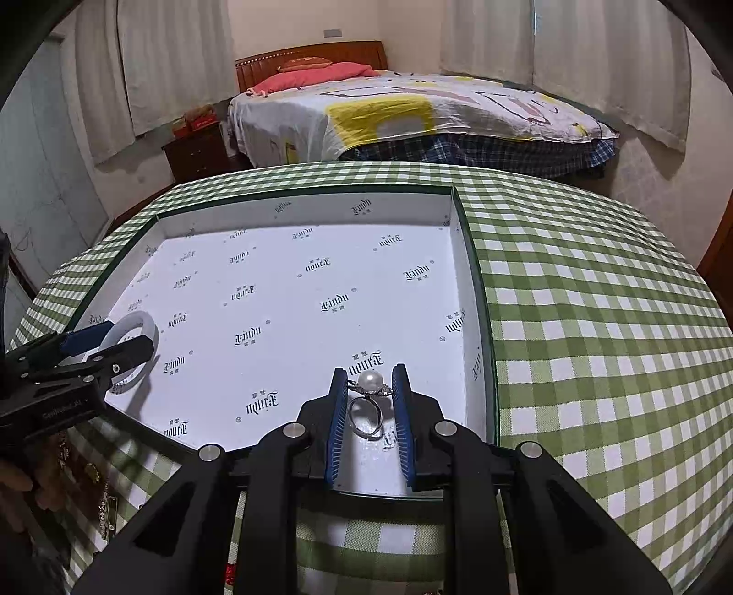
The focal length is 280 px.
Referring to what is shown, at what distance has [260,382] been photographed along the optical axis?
0.143 m

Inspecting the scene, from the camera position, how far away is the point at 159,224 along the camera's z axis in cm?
25.7

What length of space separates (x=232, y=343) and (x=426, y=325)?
0.121m

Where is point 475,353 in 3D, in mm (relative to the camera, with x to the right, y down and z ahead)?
(50, 22, 127)

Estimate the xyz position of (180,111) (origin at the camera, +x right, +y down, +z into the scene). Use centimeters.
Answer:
(-147.3, -151.2, 139.7)

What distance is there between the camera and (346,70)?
151.9 cm

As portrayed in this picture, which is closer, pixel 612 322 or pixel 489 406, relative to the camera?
pixel 489 406

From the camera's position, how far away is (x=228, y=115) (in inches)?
64.46

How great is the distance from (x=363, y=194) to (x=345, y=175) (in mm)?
171

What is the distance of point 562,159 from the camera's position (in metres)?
0.727

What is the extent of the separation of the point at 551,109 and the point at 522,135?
0.476 meters

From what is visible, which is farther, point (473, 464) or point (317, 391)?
point (317, 391)

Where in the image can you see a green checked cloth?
(595,320)

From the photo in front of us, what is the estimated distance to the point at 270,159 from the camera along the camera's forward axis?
0.820 metres

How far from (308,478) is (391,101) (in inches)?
21.91

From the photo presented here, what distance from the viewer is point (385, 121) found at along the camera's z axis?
0.430 m

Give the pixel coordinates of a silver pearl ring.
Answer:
(369, 382)

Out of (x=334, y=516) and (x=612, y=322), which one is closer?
(x=334, y=516)

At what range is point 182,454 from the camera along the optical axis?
0.372 ft
